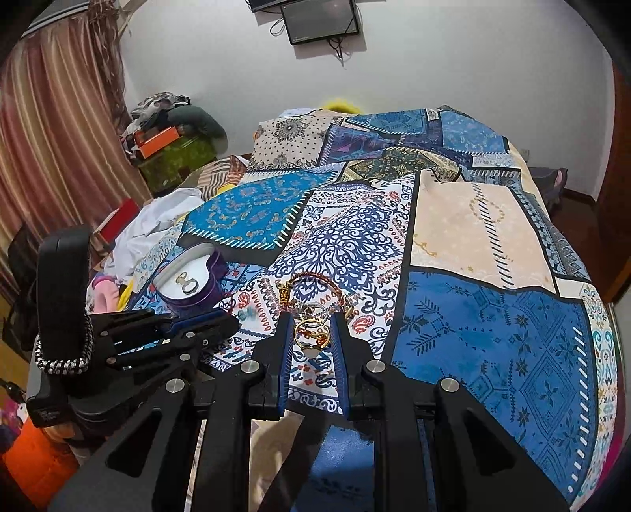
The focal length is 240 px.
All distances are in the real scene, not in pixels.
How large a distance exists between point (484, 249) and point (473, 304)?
0.095 metres

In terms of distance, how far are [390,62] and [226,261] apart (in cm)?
140.7

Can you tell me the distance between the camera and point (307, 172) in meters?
0.501

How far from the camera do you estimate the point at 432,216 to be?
0.251m

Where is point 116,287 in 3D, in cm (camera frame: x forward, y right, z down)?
(60.9, -62.0, 8.8)

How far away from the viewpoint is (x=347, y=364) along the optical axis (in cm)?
8.0

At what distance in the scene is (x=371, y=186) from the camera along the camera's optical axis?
1.171 feet

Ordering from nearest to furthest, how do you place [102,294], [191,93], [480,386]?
[480,386] < [102,294] < [191,93]

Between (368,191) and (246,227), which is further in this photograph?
(246,227)

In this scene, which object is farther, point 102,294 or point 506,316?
point 102,294

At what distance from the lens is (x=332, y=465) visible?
0.085m

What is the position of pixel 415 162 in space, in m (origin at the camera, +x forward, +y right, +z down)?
(0.431, 0.219, -0.200)

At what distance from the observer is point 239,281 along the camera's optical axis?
0.940 feet

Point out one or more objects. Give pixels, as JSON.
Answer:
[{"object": "gold ring", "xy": [310, 339]}, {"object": "curtain", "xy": [59, 138]}]

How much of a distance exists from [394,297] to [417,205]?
5.47 inches

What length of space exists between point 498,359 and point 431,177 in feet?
0.914

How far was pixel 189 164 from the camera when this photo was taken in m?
1.478

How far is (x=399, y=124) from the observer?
0.654 metres
